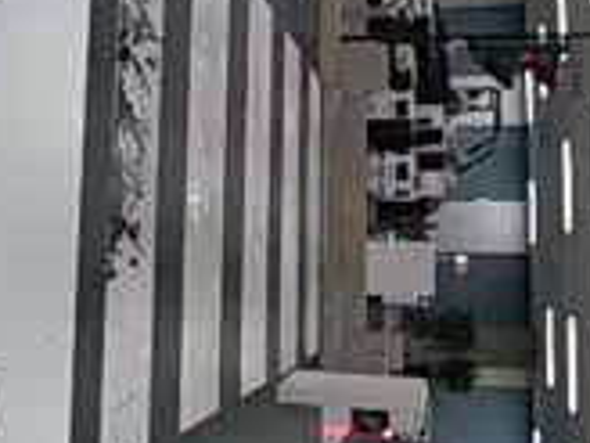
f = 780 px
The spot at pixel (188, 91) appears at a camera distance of 3194 mm.
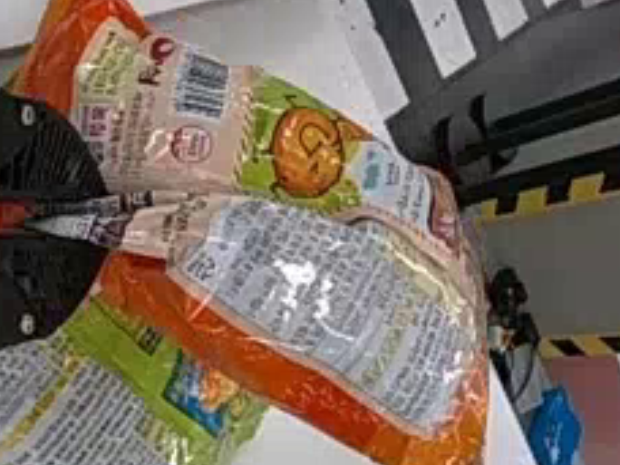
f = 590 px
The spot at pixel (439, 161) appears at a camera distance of 2088 mm.
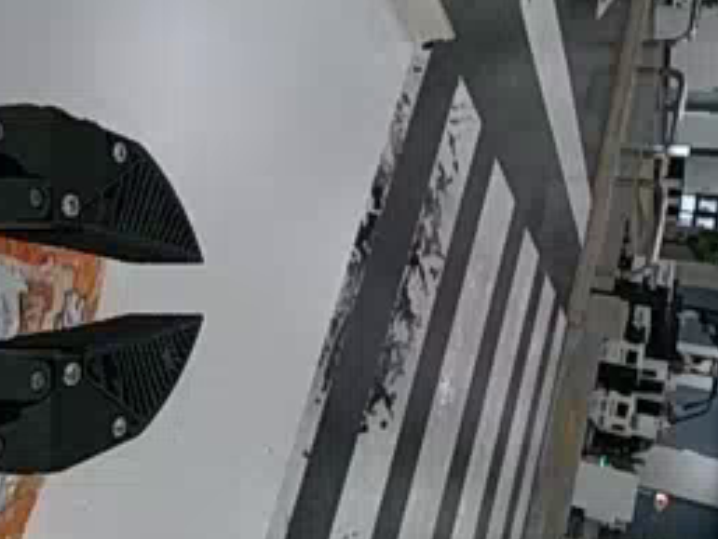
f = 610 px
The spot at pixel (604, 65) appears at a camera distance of 5833 mm.
